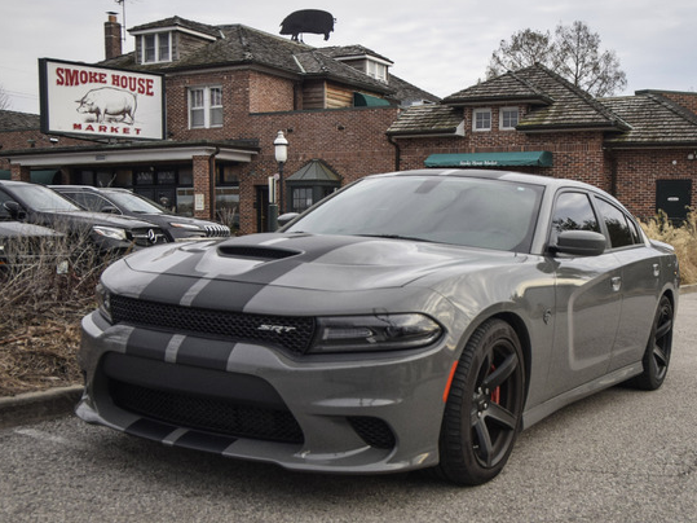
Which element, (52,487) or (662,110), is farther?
(662,110)

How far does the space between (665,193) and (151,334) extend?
25.1m

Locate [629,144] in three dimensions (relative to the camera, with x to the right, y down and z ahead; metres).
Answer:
(9.25, -3.86, 25.51)

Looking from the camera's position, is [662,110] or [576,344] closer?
[576,344]

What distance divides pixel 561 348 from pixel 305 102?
32688 millimetres

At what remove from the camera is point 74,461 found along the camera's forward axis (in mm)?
3743

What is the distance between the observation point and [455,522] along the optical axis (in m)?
3.11

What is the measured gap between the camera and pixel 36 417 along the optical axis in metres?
4.45

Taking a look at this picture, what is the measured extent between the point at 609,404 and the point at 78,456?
3.48 metres

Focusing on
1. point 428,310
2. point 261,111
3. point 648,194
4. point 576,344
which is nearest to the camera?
point 428,310

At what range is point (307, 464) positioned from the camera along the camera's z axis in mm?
3038

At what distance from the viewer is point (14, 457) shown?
150 inches

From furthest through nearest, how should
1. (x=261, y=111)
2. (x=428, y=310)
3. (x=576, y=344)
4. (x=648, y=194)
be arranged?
1. (x=261, y=111)
2. (x=648, y=194)
3. (x=576, y=344)
4. (x=428, y=310)

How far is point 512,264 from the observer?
152 inches

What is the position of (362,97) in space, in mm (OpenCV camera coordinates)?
(656, -7523, 35832)

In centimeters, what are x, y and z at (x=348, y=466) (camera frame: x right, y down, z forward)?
(0, 80, 304)

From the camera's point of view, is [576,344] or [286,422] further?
[576,344]

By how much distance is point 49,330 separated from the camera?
5.70 meters

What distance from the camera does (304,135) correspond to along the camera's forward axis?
31.4 meters

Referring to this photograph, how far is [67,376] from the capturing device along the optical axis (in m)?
5.00

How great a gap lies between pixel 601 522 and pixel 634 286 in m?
2.36

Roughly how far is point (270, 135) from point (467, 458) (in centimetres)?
2953

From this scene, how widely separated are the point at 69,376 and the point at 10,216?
5419mm
